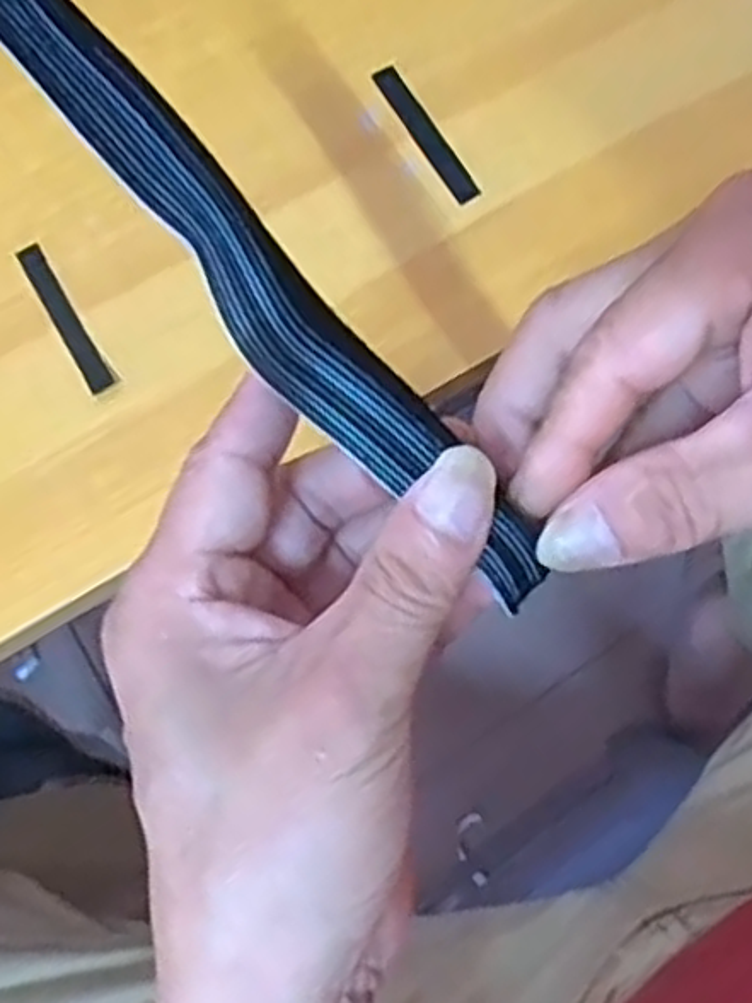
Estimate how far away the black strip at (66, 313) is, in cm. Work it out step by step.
Edge pixels: (27, 247), (107, 390)
True span: about 6.1 cm
Apparent span = sqrt((107 - 27)^2 + (390 - 247)^2) = 164 px
Focal length: about 1030 px
Distance = focal length * true span / apparent span = 1030 * 6.1 / 164 = 38.3 cm
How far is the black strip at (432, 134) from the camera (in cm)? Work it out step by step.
Edge pixels: (380, 69), (471, 200)
True span: about 6.3 cm
Apparent span = sqrt((471 - 380)^2 + (200 - 69)^2) = 160 px
Distance = focal length * true span / apparent span = 1030 * 6.3 / 160 = 40.6 cm
